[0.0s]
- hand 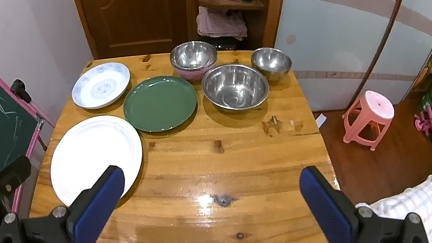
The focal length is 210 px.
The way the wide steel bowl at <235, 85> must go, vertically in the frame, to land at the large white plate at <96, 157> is down.
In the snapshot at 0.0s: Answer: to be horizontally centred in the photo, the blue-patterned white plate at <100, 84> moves right.
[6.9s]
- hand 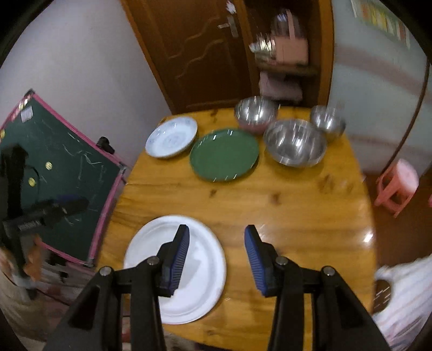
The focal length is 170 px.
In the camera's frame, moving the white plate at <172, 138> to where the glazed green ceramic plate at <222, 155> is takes 161 millimetres to the right, 77 millimetres down and 93 millimetres back.
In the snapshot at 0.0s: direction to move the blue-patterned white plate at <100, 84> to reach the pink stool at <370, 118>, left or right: right
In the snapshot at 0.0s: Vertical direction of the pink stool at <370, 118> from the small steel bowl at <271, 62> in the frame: down
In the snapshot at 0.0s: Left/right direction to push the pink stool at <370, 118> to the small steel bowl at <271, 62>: left.
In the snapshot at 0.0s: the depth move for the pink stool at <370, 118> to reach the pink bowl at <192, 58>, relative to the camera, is closer
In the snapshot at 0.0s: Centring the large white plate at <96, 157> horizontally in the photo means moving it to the right.
